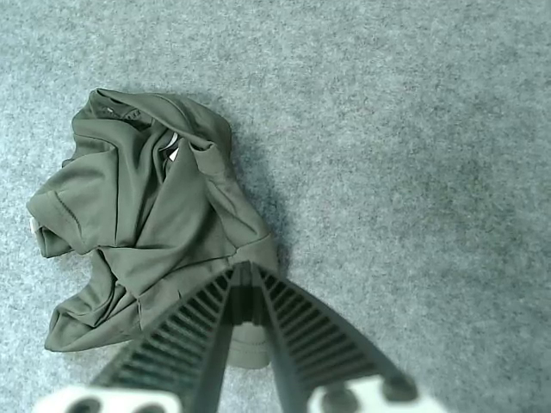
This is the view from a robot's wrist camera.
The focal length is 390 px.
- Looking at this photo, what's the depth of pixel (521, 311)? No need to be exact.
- That's 27 cm.
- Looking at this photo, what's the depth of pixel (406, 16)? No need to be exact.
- That's 31 cm.
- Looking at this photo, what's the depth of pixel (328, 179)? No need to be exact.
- That's 30 cm.
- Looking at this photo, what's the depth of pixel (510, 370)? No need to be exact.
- That's 27 cm.
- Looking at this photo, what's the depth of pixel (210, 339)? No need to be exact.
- That's 9 cm.
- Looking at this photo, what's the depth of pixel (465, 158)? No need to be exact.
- That's 29 cm.
